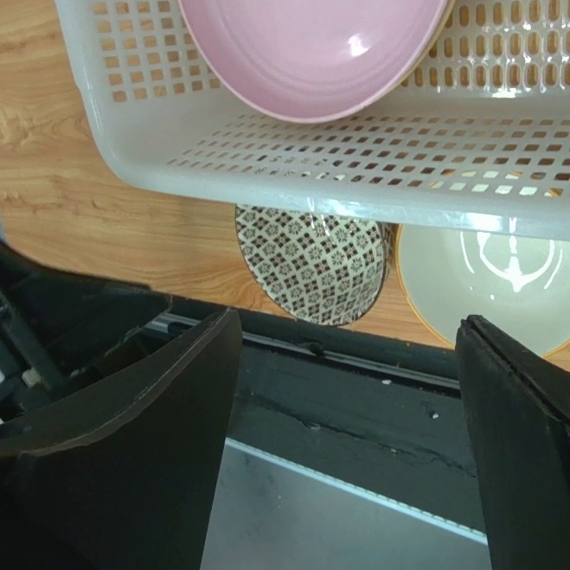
Prompt: If the pink plate at pixel <313, 19> had to go to where the patterned bowl at pixel <317, 257> is, what would the move be in the camera's left/right, up/down and forward/back directions?
Response: Right: 2 millimeters / down: 145 millimeters / forward: 5 millimeters.

Prompt: Horizontally, does moving the gripper right lead away from the plastic bin at pixel <566, 130>?
Response: No.

Prompt: To reach the plastic bin at pixel <566, 130> in this image, which way should the patterned bowl at pixel <317, 257> go vertically?
Response: Up.

